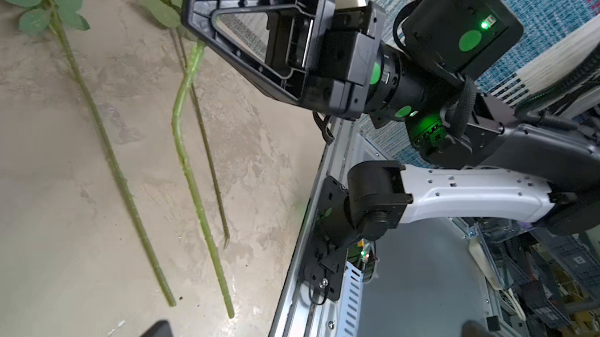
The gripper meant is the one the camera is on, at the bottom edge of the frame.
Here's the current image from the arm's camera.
Question: The distance from the gripper fingertips to the dark-green leafy stem @ (108, 149) is what?
Answer: ~12.8 inches.

